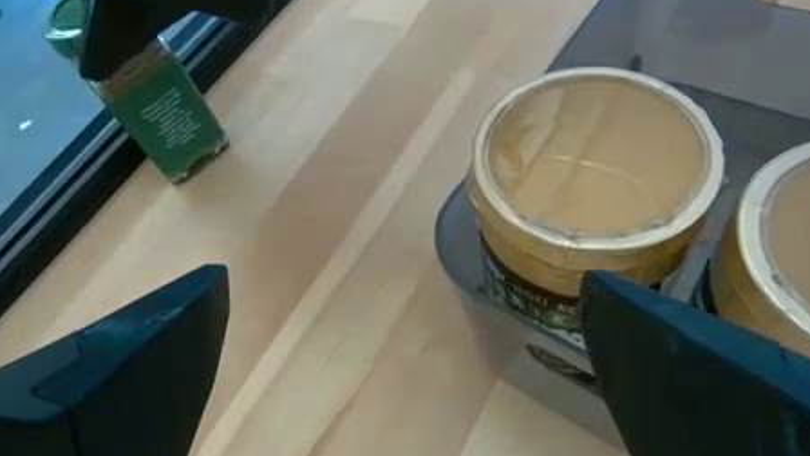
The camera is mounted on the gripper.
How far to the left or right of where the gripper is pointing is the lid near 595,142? Right by 5.2 centimetres.
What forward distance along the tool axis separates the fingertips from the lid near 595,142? Approximately 4.8 centimetres.
